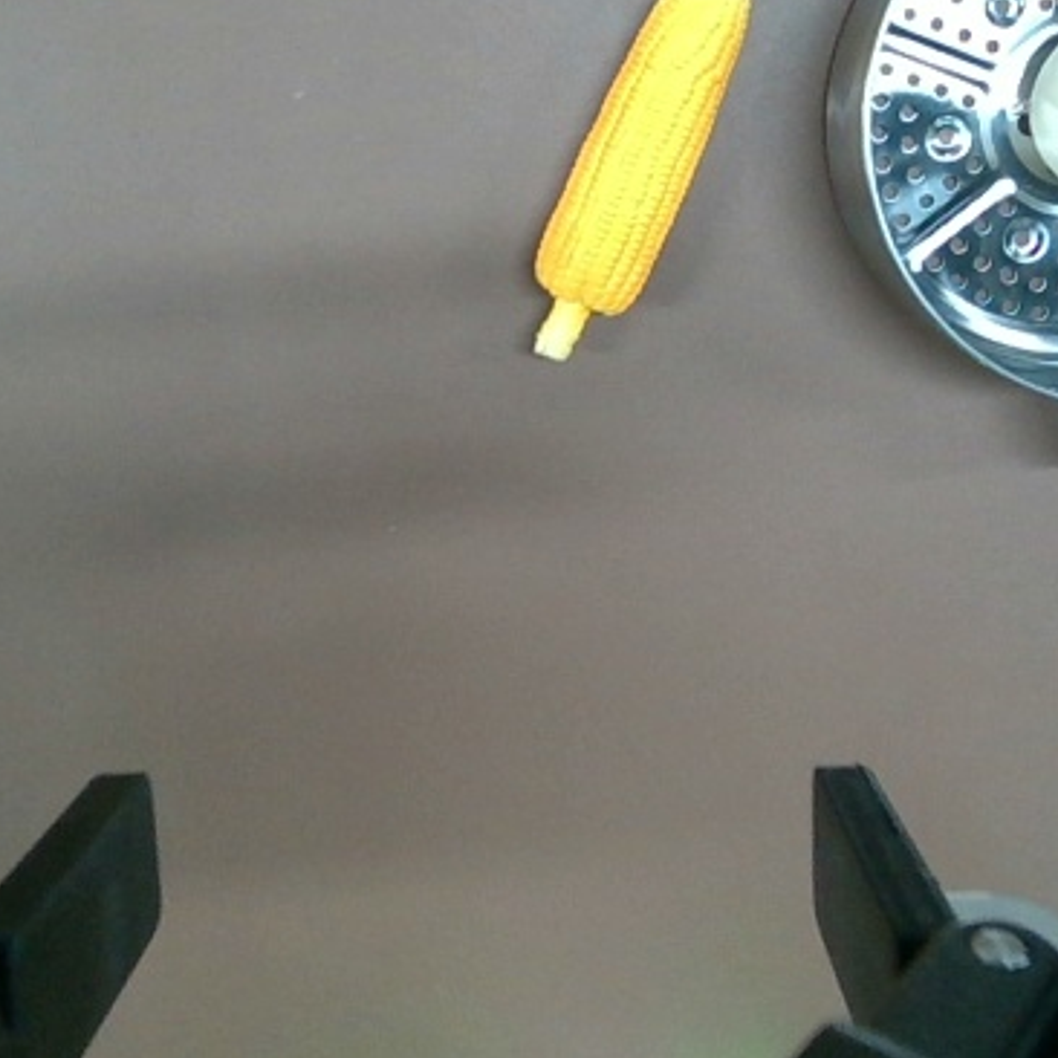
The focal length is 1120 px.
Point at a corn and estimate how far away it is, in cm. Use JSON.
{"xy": [654, 122], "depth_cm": 47.7}
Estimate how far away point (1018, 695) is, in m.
0.579
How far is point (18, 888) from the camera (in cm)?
11.9
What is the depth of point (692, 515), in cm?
56.2
